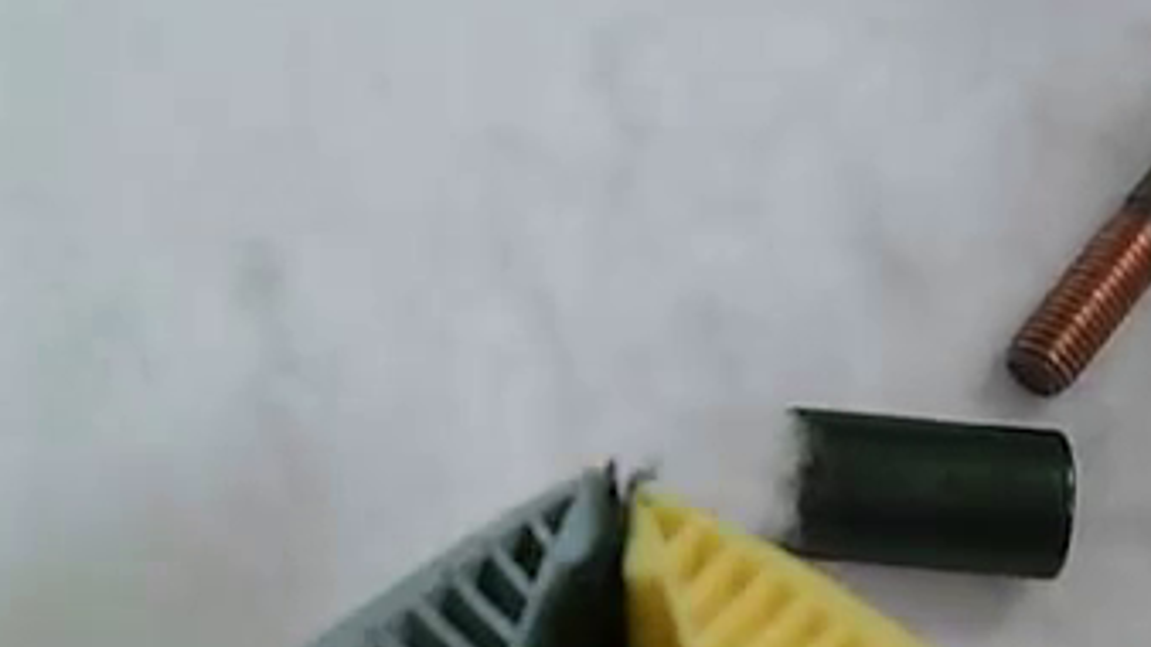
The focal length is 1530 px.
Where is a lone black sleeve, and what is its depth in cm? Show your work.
Pixel: (927, 492)
Endpoints: (793, 482), (1075, 507)
Apparent span = sqrt((1075 - 793)**2 + (507 - 482)**2) = 283 px
Actual span ~ 3.3 cm
Distance = focal length * actual span / apparent span = 1530 * 3.3 / 283 = 17.8 cm
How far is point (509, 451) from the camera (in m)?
0.193
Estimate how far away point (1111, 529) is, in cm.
19.1
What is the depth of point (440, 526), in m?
0.188
